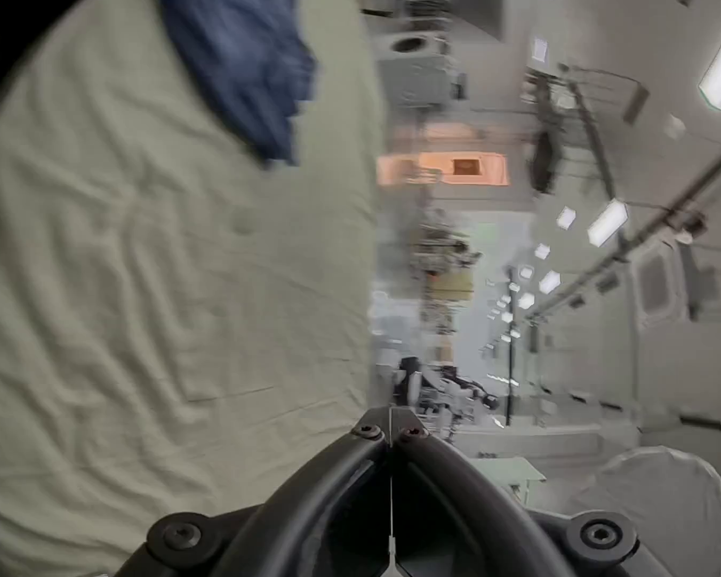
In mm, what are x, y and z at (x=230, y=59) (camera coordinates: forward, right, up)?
(283, -170, 279)

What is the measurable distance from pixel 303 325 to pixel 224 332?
20.9 cm

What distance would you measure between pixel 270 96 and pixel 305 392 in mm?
538

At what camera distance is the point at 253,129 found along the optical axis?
0.36 m

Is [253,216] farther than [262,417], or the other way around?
[262,417]

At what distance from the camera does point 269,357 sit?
0.47 meters

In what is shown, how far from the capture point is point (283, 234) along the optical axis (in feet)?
1.56

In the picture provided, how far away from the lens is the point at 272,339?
18.75 inches

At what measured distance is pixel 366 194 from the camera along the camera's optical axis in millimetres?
826

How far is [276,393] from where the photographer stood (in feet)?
1.62

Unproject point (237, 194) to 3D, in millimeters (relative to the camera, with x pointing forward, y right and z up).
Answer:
(364, -162, 121)

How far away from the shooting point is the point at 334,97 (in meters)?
0.56

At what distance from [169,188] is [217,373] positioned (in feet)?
0.76

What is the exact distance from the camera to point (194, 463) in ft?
1.02

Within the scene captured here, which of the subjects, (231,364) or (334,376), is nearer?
(231,364)

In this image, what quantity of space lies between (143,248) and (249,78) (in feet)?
0.85

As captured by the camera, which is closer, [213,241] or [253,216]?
[213,241]

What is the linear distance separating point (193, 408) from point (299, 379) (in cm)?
26.6

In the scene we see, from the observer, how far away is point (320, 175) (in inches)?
22.11

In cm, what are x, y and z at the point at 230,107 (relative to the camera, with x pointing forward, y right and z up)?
(31.3, -16.7, 22.1)

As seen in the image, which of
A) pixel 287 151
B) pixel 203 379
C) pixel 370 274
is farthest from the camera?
pixel 370 274

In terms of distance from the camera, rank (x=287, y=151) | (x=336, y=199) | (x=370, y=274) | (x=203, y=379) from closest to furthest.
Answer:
(x=203, y=379), (x=287, y=151), (x=336, y=199), (x=370, y=274)

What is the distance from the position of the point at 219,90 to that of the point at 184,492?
1.611 feet
